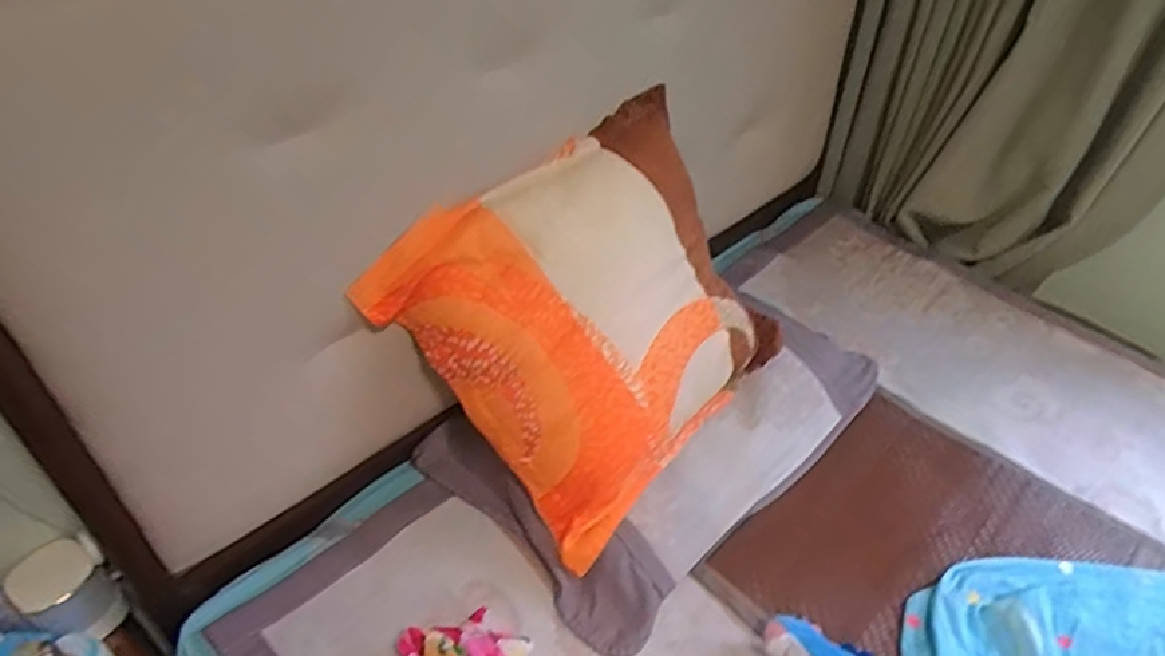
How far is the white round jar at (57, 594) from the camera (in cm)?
91.2
